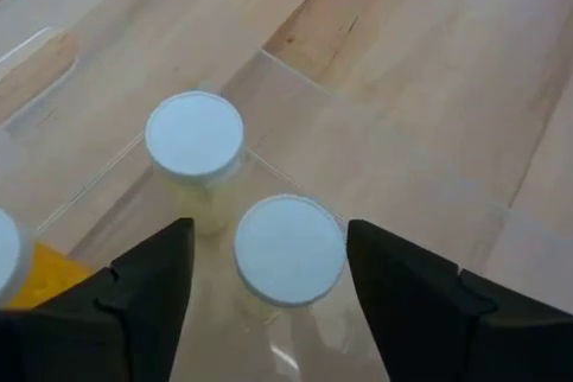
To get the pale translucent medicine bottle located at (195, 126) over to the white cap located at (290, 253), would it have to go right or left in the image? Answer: Right.
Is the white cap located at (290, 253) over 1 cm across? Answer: Yes.
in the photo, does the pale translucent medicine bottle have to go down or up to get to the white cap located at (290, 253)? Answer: Down.
